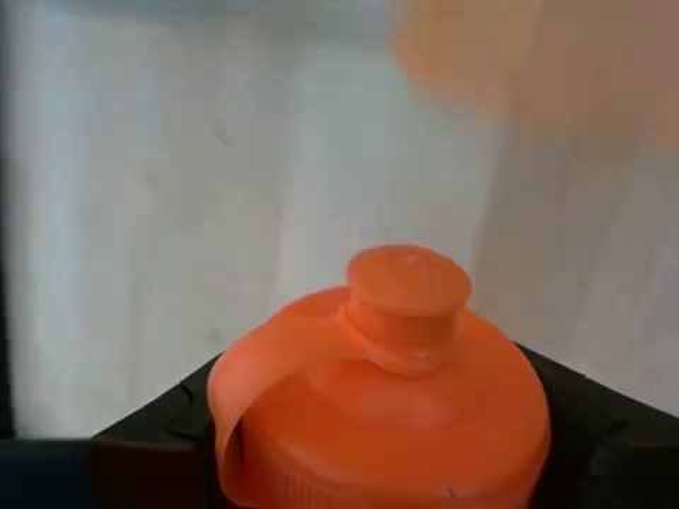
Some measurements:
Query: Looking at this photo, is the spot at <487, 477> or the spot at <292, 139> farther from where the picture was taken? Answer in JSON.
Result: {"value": "spot at <292, 139>"}
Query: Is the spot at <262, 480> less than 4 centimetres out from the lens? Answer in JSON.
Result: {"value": false}
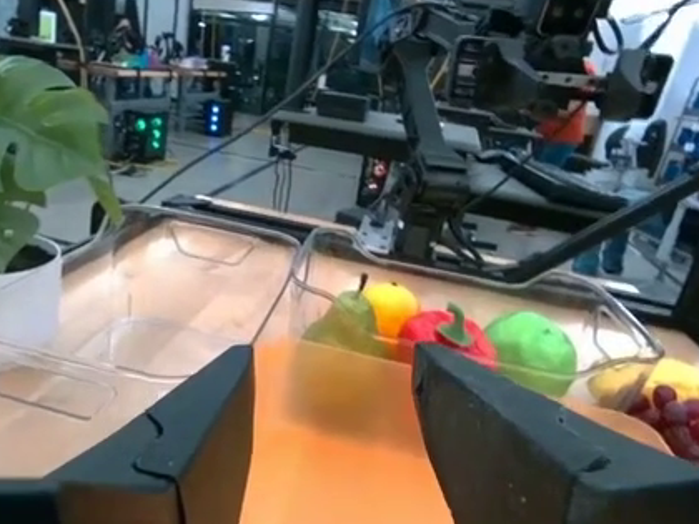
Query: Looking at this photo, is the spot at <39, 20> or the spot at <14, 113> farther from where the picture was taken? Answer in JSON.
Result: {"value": "spot at <39, 20>"}
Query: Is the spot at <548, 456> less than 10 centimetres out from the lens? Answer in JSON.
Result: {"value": true}
